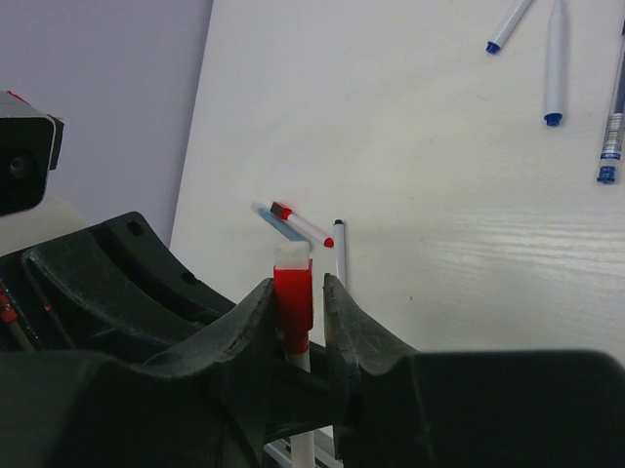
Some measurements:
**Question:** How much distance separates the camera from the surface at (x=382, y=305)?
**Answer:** Around 12.3 inches.

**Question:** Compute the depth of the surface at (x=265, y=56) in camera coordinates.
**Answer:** Around 20.8 inches.

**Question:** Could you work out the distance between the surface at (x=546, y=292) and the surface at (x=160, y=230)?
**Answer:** Around 24.1 inches.

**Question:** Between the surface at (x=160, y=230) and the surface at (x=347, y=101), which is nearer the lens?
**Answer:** The surface at (x=347, y=101).

